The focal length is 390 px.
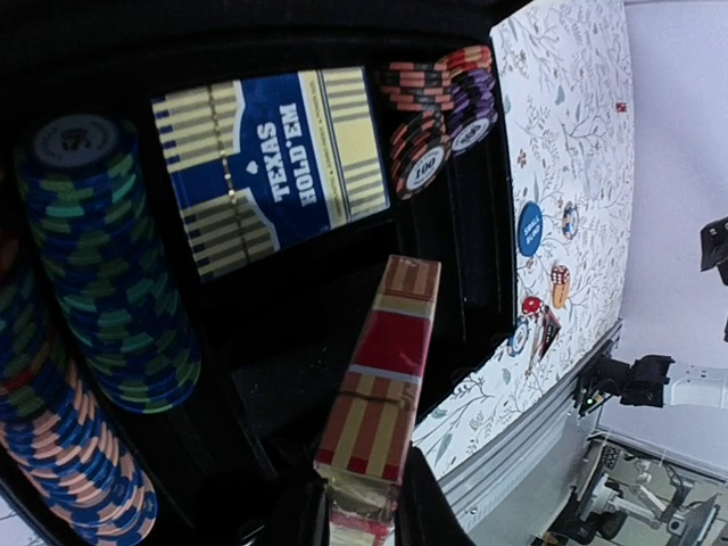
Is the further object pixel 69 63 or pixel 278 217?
pixel 278 217

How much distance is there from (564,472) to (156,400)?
85.2 cm

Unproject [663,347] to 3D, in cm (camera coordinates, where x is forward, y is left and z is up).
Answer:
(65.6, -66.1, -17.4)

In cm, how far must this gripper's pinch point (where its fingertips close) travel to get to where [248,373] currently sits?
7.7

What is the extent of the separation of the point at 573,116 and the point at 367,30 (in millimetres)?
341

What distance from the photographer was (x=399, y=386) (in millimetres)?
93

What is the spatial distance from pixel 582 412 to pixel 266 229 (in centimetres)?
71.7

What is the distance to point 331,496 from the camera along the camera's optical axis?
6.9 cm

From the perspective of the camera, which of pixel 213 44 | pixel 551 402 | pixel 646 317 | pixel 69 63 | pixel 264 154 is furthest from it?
pixel 646 317

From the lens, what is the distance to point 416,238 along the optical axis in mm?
214

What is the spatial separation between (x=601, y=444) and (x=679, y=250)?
19.28 inches

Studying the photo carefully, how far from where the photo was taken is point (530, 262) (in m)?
0.34

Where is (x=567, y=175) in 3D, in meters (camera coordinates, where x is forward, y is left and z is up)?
(0.372, -0.224, 0.099)

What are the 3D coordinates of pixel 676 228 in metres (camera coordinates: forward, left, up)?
(0.614, -0.651, 0.081)

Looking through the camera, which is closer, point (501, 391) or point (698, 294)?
point (501, 391)

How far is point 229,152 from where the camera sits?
4.83 inches

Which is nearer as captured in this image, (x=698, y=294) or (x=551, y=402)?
(x=551, y=402)

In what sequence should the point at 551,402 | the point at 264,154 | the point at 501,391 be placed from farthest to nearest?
the point at 551,402 > the point at 501,391 > the point at 264,154

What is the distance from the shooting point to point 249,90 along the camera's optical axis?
4.83 inches

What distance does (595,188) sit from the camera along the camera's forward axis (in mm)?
450

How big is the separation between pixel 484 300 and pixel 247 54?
0.21m

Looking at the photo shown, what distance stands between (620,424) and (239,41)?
101.7 cm

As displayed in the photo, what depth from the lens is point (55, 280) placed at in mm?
87

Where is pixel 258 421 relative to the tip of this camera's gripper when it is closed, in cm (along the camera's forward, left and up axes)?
(7.1, 4.7, -1.9)

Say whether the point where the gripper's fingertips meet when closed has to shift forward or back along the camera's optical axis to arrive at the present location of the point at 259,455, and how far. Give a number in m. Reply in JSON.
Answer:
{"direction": "forward", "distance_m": 0.060}

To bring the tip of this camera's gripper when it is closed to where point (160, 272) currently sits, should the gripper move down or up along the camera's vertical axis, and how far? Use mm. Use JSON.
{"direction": "up", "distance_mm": 50}

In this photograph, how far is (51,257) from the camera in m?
0.09
